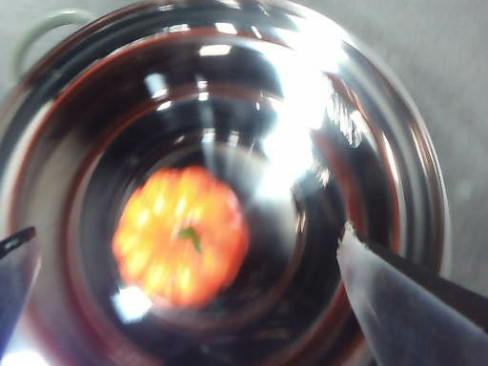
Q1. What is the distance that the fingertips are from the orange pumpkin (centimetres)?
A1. About 10.2 centimetres

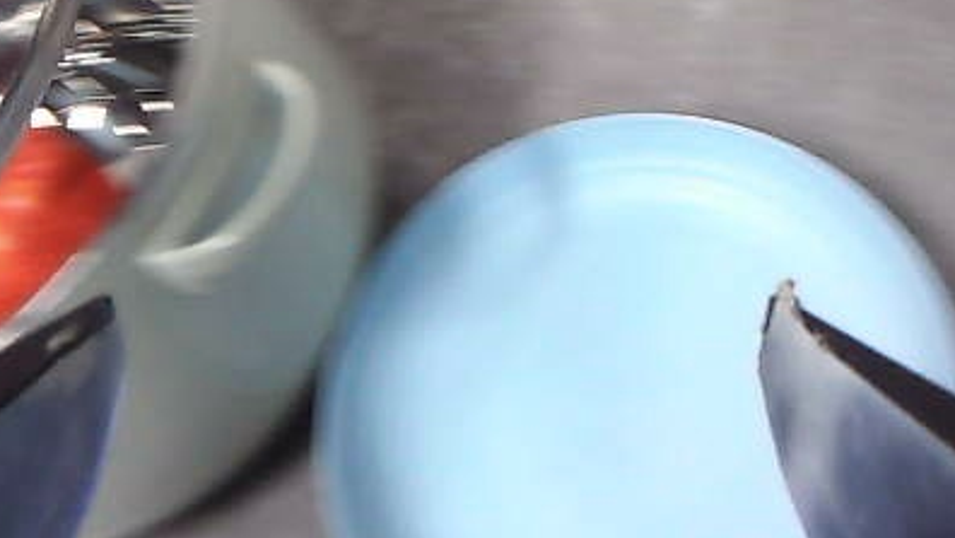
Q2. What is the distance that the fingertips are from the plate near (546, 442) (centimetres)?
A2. About 24.1 centimetres

